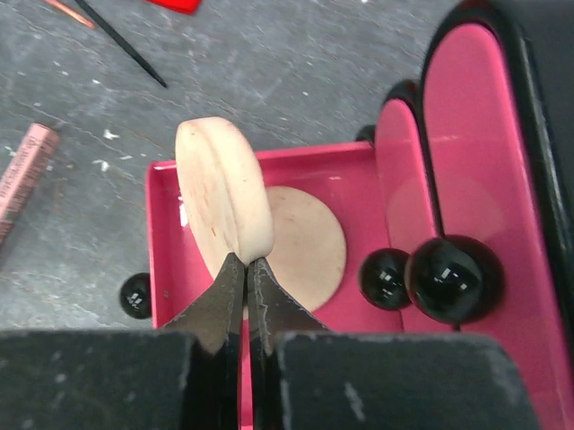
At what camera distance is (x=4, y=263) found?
0.865 ft

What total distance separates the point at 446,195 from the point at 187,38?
244 millimetres

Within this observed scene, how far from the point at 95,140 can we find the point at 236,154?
20.7cm

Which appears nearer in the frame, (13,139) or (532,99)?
(532,99)

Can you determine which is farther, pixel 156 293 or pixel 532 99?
pixel 156 293

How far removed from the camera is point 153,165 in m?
0.245

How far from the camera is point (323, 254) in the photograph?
0.249 metres

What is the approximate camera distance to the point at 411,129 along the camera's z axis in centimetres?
18.4

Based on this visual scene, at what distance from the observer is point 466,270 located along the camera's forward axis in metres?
0.131

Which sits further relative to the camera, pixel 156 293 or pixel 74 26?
pixel 74 26

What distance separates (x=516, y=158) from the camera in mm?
118

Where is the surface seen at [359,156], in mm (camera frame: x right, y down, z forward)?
(48, -40, 268)

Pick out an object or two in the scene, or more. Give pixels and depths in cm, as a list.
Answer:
- pink drawer [158, 223]: 24.3 cm
- thick round peach puff [224, 193]: 12.8 cm

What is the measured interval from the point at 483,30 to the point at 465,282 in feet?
0.263

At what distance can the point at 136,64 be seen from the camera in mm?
298

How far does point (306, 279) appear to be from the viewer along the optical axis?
0.246 m

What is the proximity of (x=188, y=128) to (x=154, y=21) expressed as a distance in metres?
0.216

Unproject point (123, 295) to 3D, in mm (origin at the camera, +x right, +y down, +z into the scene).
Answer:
(-105, 51, 239)
